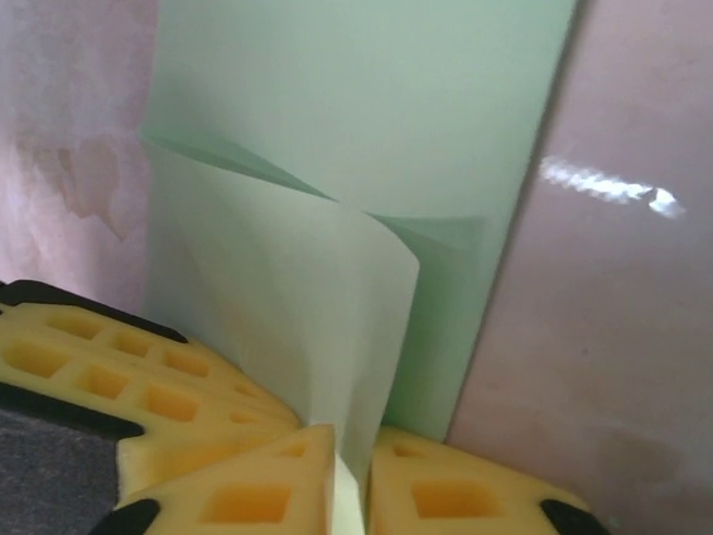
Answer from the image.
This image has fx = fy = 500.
### depth from camera for point [321, 117]
1) 0.186 m 2) 0.389 m 3) 0.042 m 4) 0.089 m
4

### depth from camera for point [62, 37]
1) 0.145 m 2) 0.265 m
1

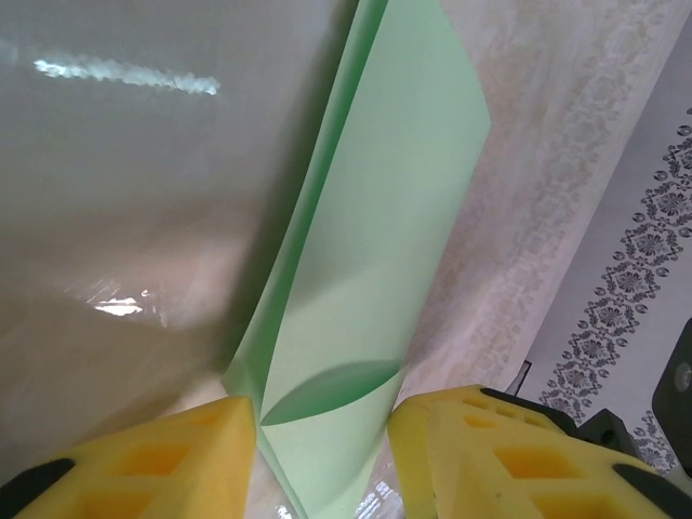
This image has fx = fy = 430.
### depth from camera for point [148, 376]
1) 0.084 m 2) 0.047 m
1

### depth from camera for point [80, 188]
1) 0.036 m 2) 0.013 m 3) 0.060 m 4) 0.022 m
3

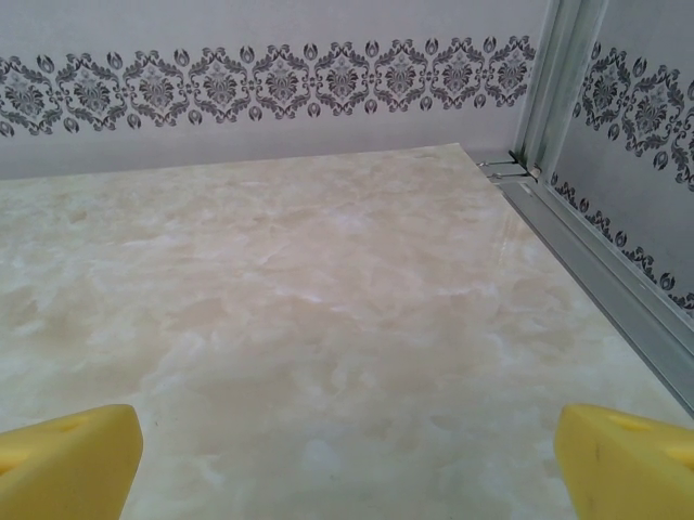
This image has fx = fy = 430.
### depth from camera for point [547, 163]
1) 1.596 m 2) 0.903 m 3) 0.511 m
3

### depth from camera for point [286, 119]
1) 0.493 m 2) 0.923 m 3) 0.264 m 4) 0.141 m
1

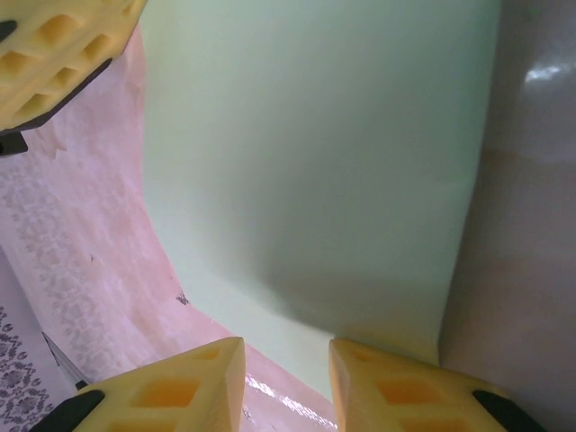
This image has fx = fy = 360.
### depth from camera for point [305, 314]
1) 0.259 m 2) 0.093 m 3) 0.155 m
2

### depth from camera for point [39, 250]
1) 0.208 m 2) 0.338 m
2

